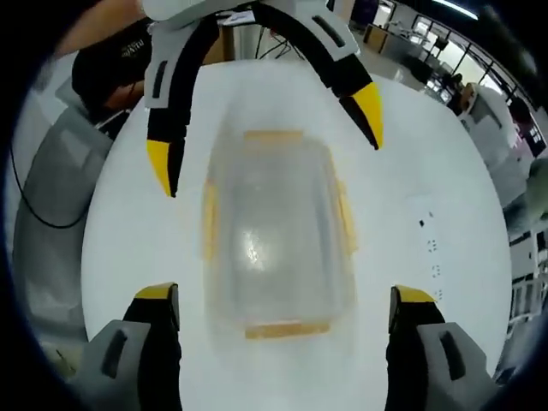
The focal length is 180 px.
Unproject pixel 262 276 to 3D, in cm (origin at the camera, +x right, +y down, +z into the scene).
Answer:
(-2.0, 7.5, 18.7)

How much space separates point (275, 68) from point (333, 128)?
0.255 m

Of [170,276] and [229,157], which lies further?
[229,157]

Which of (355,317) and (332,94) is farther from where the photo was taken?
(332,94)

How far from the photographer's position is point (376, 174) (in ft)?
0.820

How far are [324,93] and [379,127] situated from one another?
28.9cm

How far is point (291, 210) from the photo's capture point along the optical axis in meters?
0.218

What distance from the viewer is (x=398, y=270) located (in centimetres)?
19.6

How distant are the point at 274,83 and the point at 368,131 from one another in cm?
31.8

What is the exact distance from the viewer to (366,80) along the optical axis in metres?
0.082

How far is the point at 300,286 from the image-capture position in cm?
18.5

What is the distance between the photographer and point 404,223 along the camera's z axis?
22.2 centimetres

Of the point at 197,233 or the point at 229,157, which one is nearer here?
the point at 197,233

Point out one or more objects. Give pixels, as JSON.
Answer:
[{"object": "table", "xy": [445, 198]}]

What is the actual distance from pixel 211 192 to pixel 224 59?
198.2 cm

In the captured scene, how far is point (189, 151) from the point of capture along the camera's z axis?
24.3cm

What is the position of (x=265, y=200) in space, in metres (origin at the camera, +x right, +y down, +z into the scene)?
(-0.019, -0.009, 0.220)

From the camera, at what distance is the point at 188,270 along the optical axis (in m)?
0.182
